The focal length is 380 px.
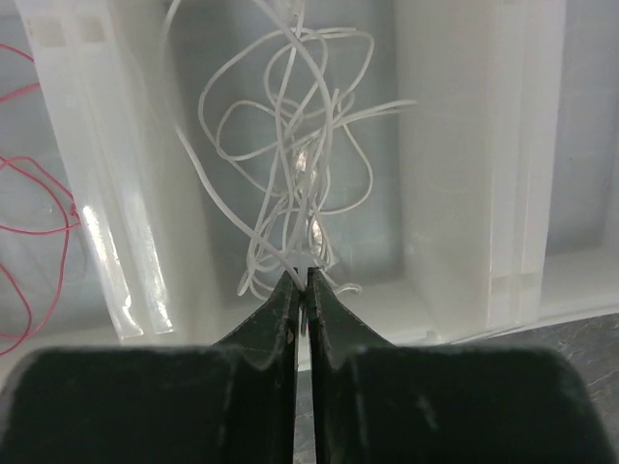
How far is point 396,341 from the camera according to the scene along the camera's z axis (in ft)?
0.56

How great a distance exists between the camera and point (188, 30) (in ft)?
0.53

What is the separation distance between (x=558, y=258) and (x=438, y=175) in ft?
0.38

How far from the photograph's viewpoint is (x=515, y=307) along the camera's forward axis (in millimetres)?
133

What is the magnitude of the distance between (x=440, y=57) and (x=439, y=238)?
0.07 metres

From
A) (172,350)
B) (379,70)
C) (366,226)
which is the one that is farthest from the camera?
(366,226)

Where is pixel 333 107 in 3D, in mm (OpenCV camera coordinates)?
(12, -59, 178)

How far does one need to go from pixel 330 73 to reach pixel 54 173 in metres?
0.13

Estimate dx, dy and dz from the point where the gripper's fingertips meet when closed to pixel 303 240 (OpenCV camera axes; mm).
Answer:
(0, -14, 44)

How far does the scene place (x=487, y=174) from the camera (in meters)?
0.12

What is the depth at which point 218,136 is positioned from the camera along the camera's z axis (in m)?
0.17

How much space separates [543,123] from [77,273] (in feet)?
0.67

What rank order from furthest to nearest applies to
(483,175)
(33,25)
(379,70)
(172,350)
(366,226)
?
(366,226) → (379,70) → (483,175) → (33,25) → (172,350)

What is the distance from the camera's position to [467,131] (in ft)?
0.41

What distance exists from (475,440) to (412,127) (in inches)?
6.22

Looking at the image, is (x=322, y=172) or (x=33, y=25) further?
(x=322, y=172)

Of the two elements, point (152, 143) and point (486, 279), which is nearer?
point (152, 143)

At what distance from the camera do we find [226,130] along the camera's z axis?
17.5 cm

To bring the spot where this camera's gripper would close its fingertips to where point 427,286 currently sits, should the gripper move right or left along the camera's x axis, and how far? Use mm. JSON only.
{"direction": "right", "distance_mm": 58}

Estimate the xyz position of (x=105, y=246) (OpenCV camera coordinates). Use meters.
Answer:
(-0.058, 0.004, 0.108)

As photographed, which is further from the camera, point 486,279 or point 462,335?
point 462,335

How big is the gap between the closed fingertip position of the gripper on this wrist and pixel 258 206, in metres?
0.05

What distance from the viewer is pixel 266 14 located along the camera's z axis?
16.2cm

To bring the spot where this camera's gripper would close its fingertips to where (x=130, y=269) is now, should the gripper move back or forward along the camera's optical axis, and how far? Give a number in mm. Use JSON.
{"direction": "back", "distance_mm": 39}

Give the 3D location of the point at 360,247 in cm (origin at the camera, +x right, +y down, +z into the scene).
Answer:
(2.8, 0.8, 20.0)

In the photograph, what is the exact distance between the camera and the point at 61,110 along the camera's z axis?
0.10 meters

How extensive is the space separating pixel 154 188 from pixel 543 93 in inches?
4.61
